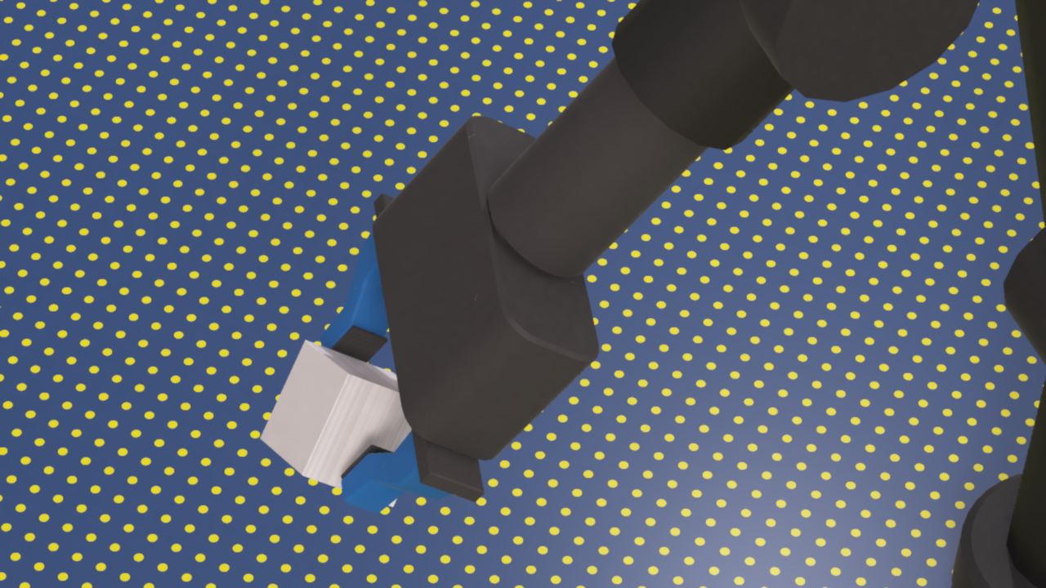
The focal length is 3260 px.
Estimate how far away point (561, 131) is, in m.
1.01
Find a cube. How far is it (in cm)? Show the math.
Pixel: (334, 413)
Edge pixels: (281, 393), (397, 446)
Size in pixels = sqrt((397 - 281)^2 + (446 - 393)^2) = 128 px
Actual size ≈ 4.5 cm
Distance = focal length * actual size / size in pixels = 3260 * 4.5 / 128 = 114.6 cm
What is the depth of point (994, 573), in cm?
134.9
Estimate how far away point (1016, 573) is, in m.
1.35
